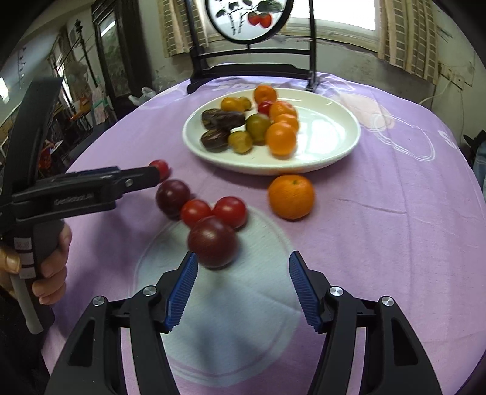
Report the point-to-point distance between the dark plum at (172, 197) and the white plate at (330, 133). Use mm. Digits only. 231
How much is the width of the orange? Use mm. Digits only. 44
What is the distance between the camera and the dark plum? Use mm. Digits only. 168
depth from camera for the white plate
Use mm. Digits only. 240
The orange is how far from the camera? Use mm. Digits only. 156
